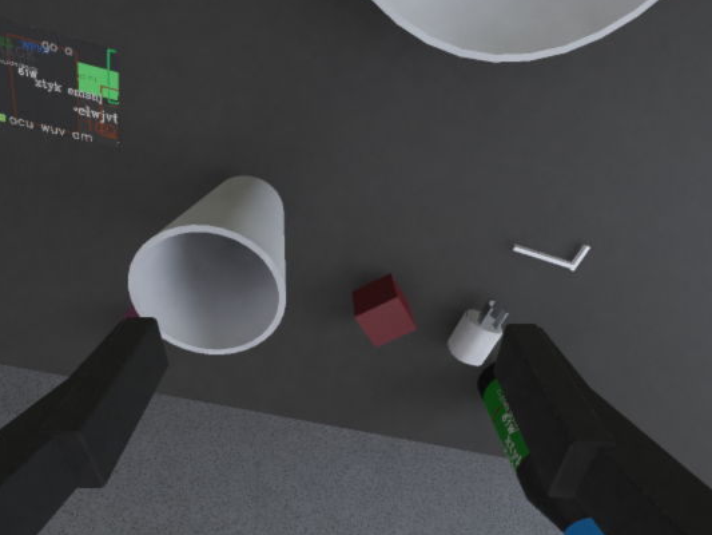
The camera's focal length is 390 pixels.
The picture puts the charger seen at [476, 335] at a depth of 28.8 centimetres.
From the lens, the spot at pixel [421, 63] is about 21.8 centimetres away.
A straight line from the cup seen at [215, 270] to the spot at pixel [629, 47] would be 26.7 centimetres long.
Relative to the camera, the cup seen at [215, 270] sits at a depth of 22.7 centimetres.
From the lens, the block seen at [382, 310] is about 26.5 centimetres away.
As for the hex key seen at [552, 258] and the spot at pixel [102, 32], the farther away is the hex key seen at [552, 258].
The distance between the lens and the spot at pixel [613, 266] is 29.7 centimetres.
